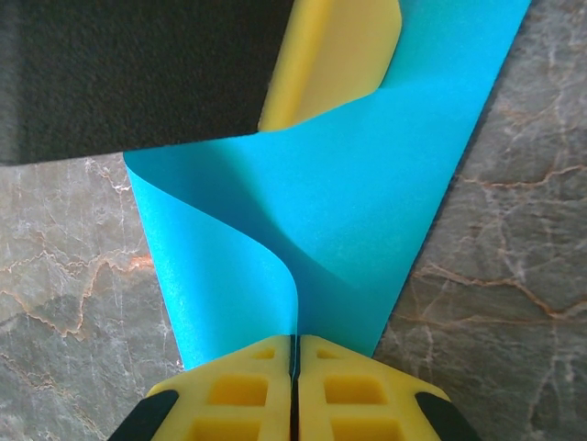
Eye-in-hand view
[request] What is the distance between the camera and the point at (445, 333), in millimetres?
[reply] 75 millimetres
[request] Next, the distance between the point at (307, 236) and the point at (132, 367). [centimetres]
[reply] 10.3 centimetres
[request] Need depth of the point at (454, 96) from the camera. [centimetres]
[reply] 7.0 centimetres
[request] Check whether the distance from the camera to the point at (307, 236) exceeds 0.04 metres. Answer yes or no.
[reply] Yes
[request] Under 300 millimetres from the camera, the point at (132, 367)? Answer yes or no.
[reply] Yes
